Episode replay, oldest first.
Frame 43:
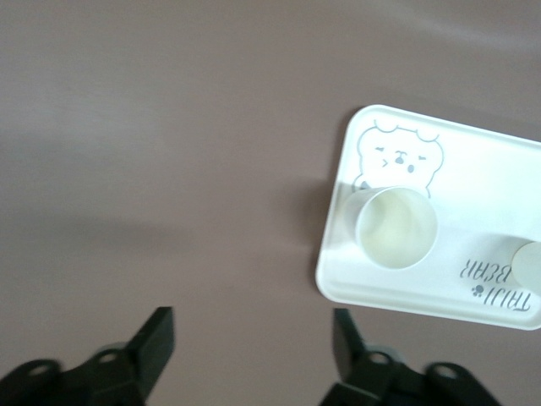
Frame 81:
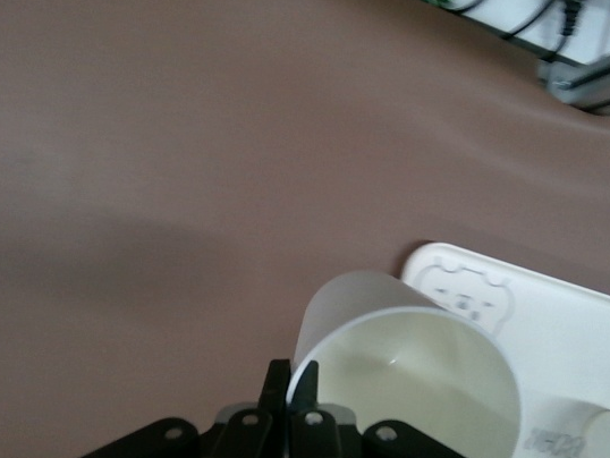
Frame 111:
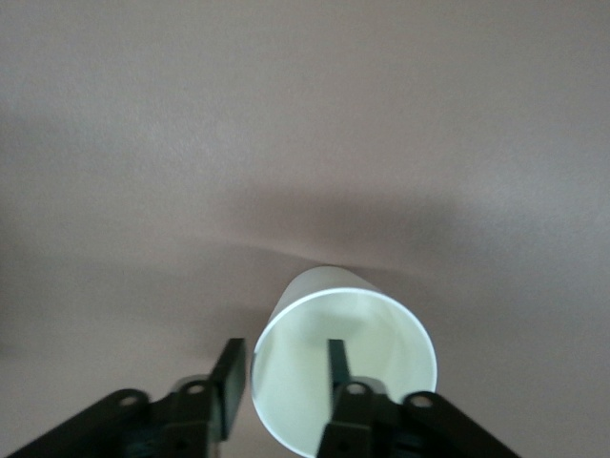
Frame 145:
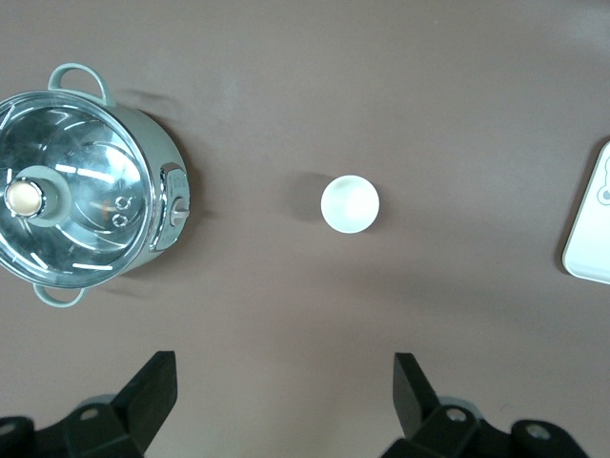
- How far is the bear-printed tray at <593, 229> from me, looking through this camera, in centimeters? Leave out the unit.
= 56.4
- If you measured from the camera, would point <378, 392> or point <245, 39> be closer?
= point <245, 39>
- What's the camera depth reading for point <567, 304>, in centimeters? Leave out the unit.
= 59.5
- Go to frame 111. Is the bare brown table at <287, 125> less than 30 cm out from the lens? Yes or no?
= yes
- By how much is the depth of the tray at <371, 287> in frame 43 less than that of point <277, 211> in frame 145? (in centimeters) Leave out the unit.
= 20.4
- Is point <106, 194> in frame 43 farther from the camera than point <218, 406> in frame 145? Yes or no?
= no
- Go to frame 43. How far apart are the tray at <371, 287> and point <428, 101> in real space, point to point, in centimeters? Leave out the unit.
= 21.9
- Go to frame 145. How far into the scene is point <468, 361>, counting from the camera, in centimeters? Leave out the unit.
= 61.8
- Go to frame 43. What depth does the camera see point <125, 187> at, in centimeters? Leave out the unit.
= 34.4
